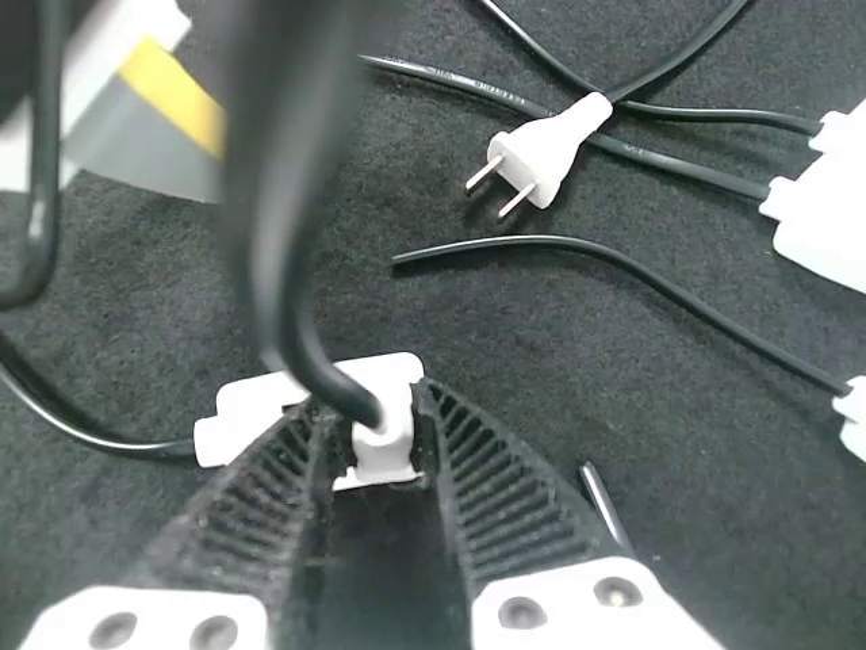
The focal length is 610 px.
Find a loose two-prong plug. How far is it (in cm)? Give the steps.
Pixel: (544, 153)
Endpoints: (513, 130), (570, 168)
Span in pixels = √((570 - 513)² + (168 - 130)²) = 69 px
Real span ≈ 1.9 cm
Distance = focal length · real span / span in pixels = 610 · 1.9 / 69 = 16.8 cm
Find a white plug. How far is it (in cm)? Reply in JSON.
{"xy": [383, 383], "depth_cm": 13.0}
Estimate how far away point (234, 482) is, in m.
0.096
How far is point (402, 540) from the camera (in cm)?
15.3
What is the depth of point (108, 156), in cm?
11.3
